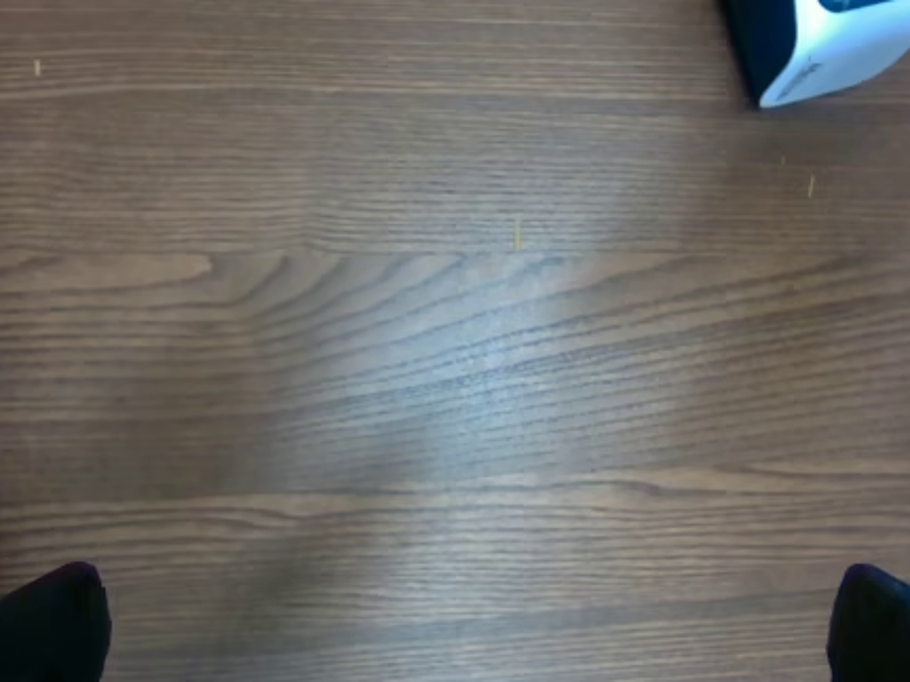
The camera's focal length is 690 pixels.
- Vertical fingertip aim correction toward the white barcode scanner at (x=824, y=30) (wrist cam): Up.
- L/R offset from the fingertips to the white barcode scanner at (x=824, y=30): Right: 186 mm.
